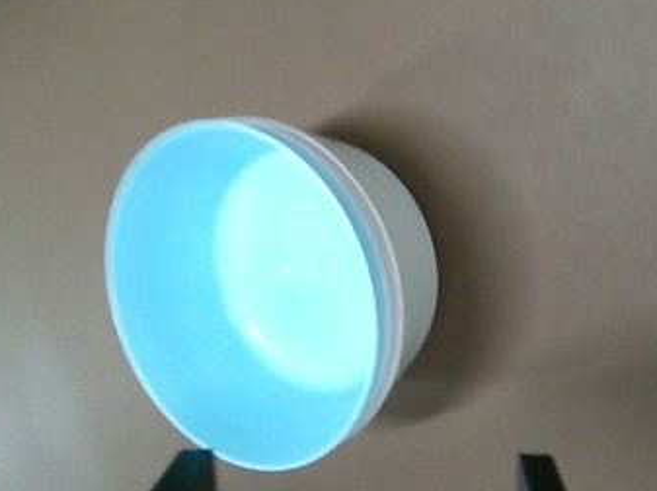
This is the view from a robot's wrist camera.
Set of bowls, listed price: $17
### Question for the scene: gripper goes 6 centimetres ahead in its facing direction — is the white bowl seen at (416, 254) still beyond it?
Yep

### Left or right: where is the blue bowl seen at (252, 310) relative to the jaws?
Left

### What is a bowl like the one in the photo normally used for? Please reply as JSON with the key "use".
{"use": "holding or serving food"}

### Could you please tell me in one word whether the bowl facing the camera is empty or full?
Empty

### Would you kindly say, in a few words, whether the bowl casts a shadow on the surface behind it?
Yes, it casts a shadow.

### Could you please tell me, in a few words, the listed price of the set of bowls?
It is $17.

